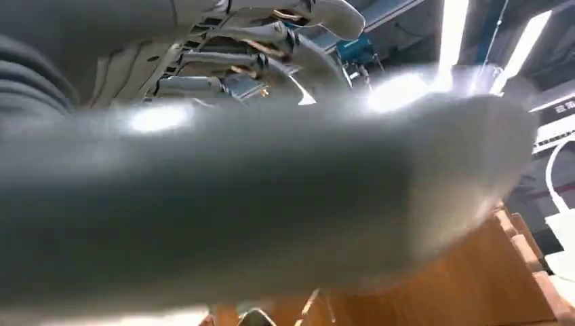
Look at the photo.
Estimate how far from the lens the point at <523, 282> is. Tell me briefly.

Depth: 0.147 meters.

What's the camera's distance to the point at <437, 267>? Answer in a sentence.

It's 0.172 meters away.

Next, the distance between the point at <434, 266> and the point at <523, 282>. Tell me briefly.

Roughly 0.041 meters.

From this vantage point, how far off is the point at <470, 286>? Tell me briefly.

Approximately 0.162 meters.

Give an estimate of the distance between the point at <442, 305> and the point at <470, 286>. Answer in a sentence.

The distance is about 0.020 meters.

Please report the distance between the lens and the point at <434, 266>. Tell me briefly.

0.173 meters from the camera.

Which is nearest the camera out of the point at <420, 284> and the point at <525, 302>? Answer in a sentence.

That's the point at <525, 302>.

